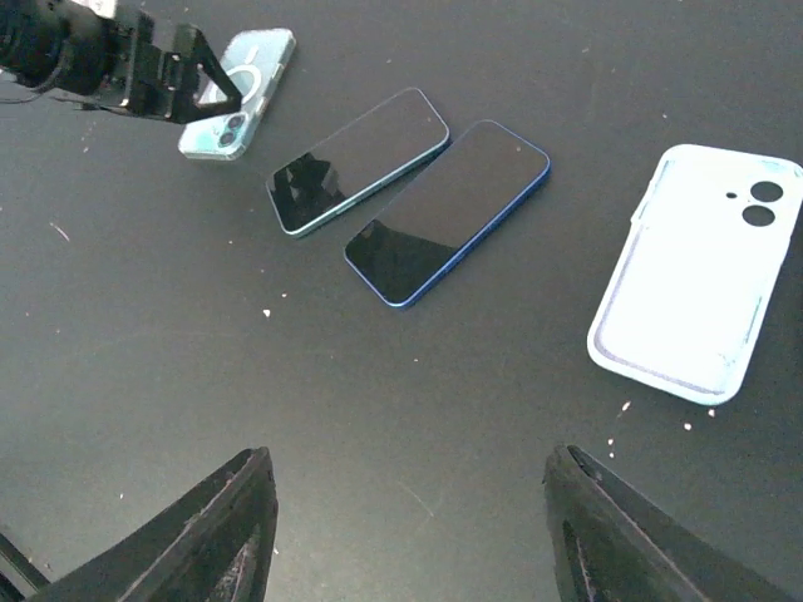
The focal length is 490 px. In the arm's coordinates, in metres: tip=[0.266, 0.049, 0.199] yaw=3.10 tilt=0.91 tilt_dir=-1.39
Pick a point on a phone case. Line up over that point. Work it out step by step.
Phone case: pixel (675, 326)
Going straight down, the gripper lands at: (506, 507)
Gap right in the picture ≈ 0.099 m
Gap up in the picture ≈ 0.090 m
Picture right, in the arm's axes = (cos(yaw), sin(yaw)) = (cos(3.10), sin(3.10)) = (-0.999, 0.042)
Picture up, in the arm's axes = (-sin(yaw), cos(yaw)) = (-0.042, -0.999)
Move = gap right × picture right + gap up × picture up = 0.099 × (-0.999, 0.042) + 0.090 × (-0.042, -0.999) = (-0.103, -0.086) m
Goal = tip + move = (0.266, 0.049) + (-0.103, -0.086) = (0.163, -0.037) m
Distance to move = √((-0.103)² + (-0.086)²) = 0.134 m
Lined up before moving (within 0.02 m)? 0.134 ≥ 0.02, so no
